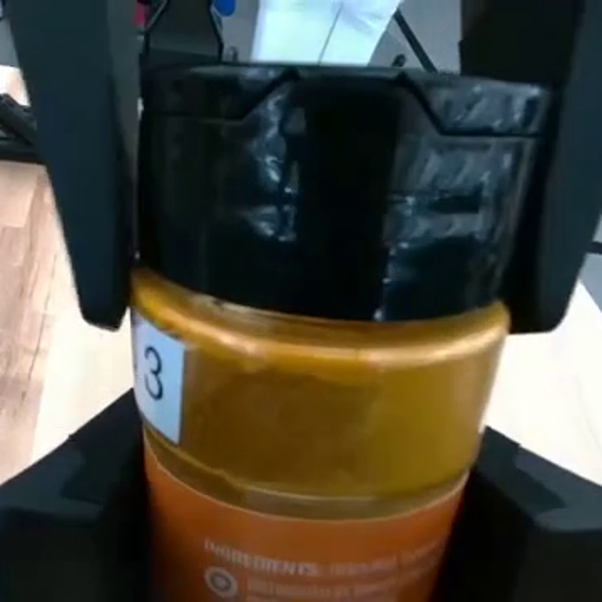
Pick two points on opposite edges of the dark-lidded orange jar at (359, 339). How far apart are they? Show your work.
Actual span ≈ 4.1 cm
Endpoints: (133, 328), (501, 346)
Apparent span = √((501 − 133)² + (346 − 328)²) = 368 px
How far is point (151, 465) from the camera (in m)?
0.070
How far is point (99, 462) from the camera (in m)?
0.068
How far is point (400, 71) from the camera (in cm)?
4.9
